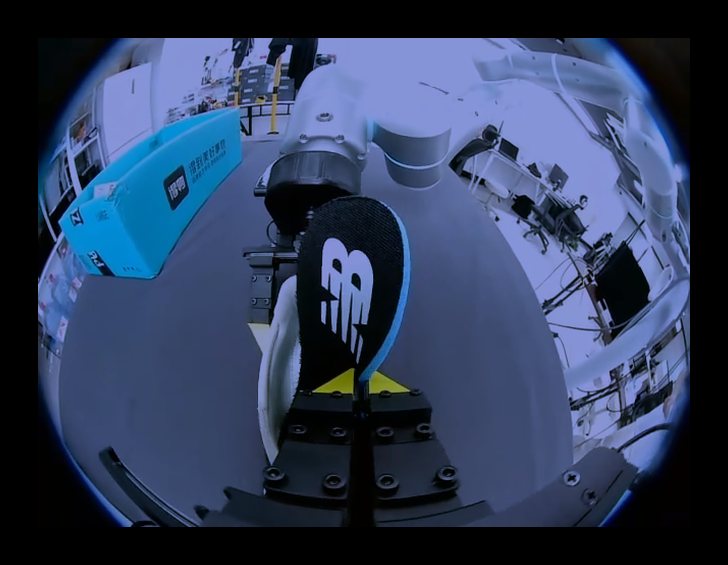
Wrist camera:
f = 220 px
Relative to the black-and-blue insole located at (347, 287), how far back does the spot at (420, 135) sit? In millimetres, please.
102
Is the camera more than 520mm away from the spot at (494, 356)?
Nope.
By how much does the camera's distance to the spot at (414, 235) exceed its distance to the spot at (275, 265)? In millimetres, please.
164
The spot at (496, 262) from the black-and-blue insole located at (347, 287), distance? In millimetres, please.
393
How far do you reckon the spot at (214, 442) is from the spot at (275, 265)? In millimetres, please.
189
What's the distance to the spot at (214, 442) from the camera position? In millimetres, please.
127
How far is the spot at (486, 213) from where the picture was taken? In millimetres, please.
498
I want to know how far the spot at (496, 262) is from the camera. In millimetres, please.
371
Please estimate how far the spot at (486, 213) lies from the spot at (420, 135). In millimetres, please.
408
